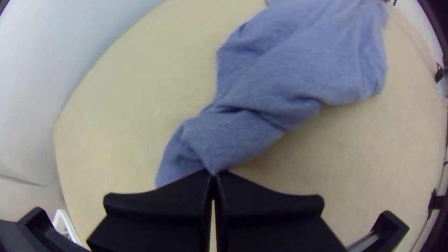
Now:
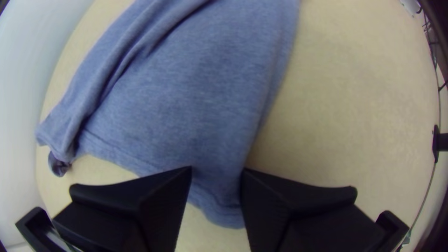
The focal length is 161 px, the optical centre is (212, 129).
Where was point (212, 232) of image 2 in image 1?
hidden
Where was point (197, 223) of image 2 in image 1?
hidden
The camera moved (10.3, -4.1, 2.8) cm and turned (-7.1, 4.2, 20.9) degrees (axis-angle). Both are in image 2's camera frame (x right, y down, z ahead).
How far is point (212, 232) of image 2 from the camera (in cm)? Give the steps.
Match in image 1: hidden, so can't triangulate
Depth ≈ 11.3 cm
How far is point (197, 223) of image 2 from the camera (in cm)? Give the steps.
Match in image 1: hidden, so can't triangulate
Depth ≈ 11.6 cm
